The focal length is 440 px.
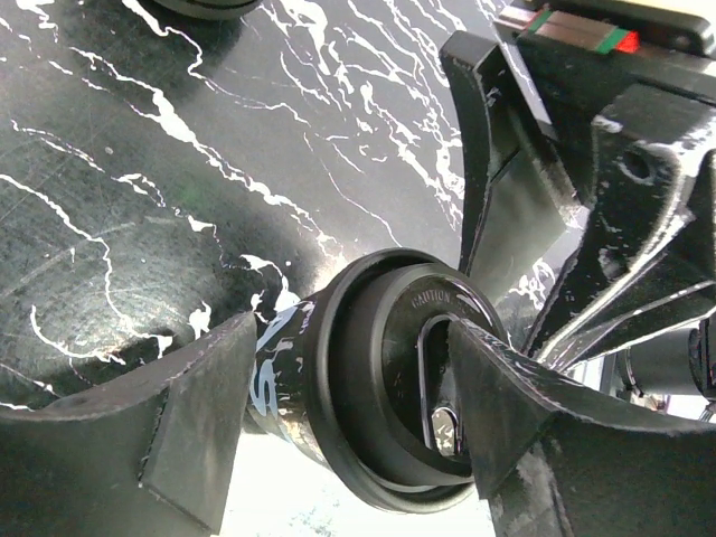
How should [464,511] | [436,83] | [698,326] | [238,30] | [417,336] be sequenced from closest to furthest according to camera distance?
[417,336] → [238,30] → [464,511] → [436,83] → [698,326]

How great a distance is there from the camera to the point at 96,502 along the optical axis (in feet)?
0.203

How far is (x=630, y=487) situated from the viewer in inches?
2.22

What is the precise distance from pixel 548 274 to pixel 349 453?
0.326 m

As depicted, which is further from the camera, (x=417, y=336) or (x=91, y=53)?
(x=91, y=53)

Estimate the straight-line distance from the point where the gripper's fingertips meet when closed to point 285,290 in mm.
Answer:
94

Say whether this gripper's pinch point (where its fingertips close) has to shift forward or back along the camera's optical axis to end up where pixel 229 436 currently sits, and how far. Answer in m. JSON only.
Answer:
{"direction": "back", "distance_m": 0.030}

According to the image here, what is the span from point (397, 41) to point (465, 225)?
0.718 feet

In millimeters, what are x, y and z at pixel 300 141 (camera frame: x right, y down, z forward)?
(-35, -78, 258)

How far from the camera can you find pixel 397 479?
0.132m

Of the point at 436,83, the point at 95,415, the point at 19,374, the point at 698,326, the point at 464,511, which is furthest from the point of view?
the point at 698,326

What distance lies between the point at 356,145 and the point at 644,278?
0.623ft

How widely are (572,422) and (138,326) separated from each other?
177 millimetres

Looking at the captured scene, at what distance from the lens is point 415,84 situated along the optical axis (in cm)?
33.1

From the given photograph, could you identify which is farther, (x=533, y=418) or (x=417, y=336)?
(x=417, y=336)

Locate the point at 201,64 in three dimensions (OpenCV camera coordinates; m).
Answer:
(-0.083, -0.110, 0.229)

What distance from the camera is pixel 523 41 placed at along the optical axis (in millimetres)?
118

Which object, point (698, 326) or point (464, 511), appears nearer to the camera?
point (464, 511)

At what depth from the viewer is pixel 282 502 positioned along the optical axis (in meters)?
0.213

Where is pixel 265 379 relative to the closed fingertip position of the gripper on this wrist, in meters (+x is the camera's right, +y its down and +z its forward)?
(-0.032, 0.020, 0.009)

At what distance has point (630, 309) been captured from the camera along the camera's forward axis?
146mm

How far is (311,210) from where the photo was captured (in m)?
0.254

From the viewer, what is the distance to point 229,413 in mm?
118

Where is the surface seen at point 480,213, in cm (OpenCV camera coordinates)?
(4.5, -2.2, 16.3)

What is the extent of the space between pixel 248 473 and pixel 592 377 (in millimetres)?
344

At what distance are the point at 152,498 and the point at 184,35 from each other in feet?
0.753

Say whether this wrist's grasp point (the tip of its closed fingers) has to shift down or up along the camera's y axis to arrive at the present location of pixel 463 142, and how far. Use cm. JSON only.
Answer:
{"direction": "up", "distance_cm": 6.6}
